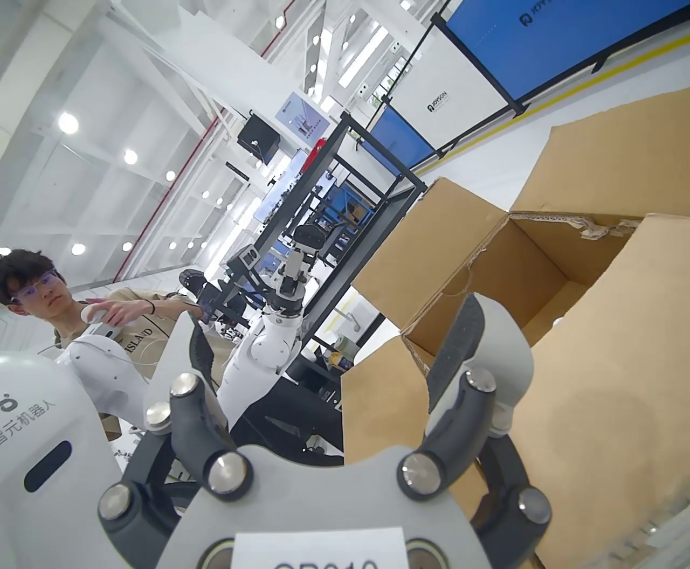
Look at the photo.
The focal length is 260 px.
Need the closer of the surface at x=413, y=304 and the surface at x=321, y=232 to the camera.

the surface at x=413, y=304

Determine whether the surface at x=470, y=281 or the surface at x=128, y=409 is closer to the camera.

the surface at x=470, y=281

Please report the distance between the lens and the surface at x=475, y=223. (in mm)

approximately 383 mm

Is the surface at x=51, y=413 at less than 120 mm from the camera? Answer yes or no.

no

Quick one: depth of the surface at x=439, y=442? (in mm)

approximately 68 mm

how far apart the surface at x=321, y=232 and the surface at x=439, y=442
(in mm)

approximately 443 mm

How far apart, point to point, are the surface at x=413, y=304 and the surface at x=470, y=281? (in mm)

approximately 92 mm

